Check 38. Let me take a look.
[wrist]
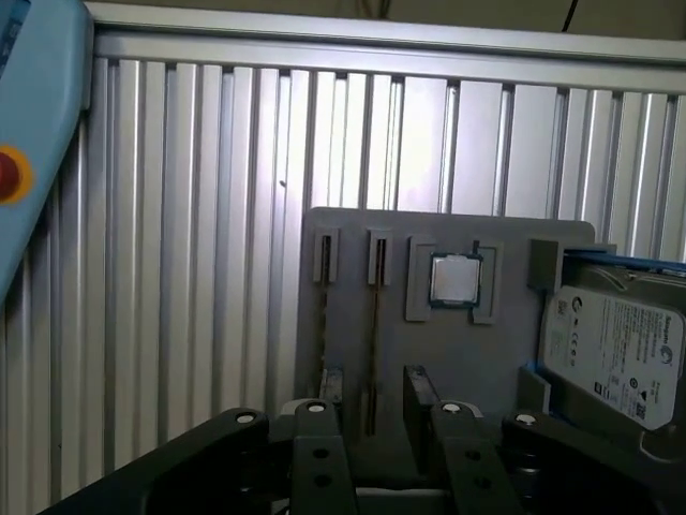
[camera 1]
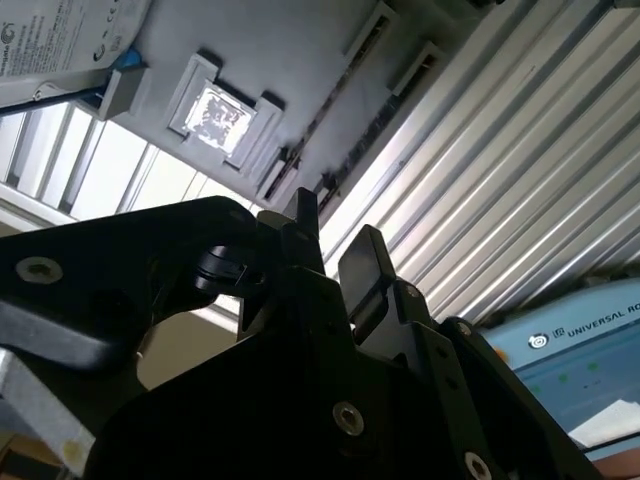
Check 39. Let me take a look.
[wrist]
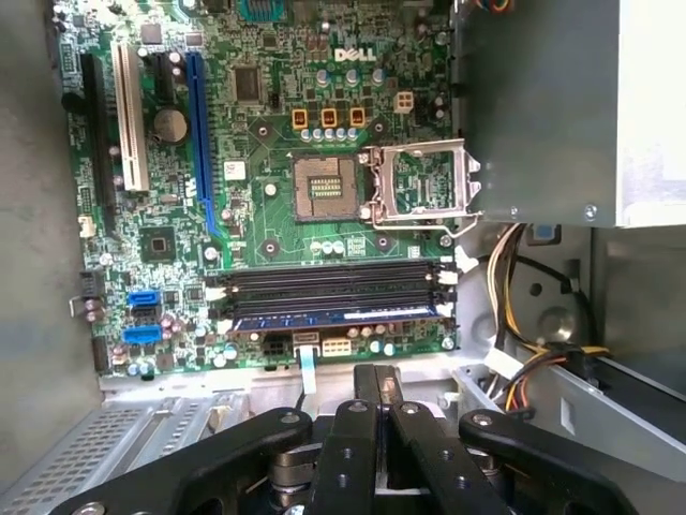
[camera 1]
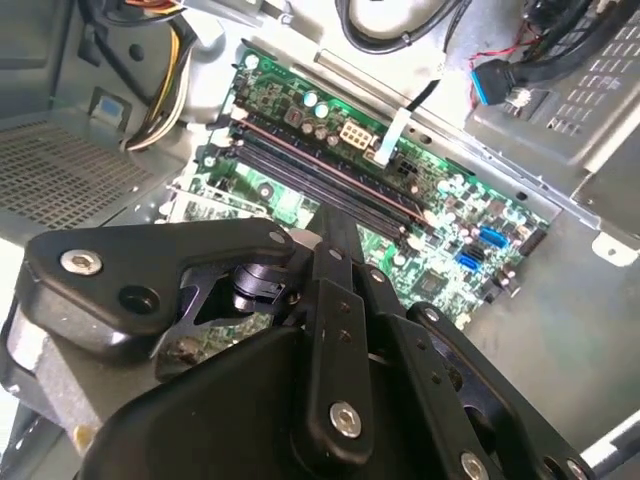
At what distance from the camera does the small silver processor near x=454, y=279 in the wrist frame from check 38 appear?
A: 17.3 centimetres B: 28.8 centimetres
B
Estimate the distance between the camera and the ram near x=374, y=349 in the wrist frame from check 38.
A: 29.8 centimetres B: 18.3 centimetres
A
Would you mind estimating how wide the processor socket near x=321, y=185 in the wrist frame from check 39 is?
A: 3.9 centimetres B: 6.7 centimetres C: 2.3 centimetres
A
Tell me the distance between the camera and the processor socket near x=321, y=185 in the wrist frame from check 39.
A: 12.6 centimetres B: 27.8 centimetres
B
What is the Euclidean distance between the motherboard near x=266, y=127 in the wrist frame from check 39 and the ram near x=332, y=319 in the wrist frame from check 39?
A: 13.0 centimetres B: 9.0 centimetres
A
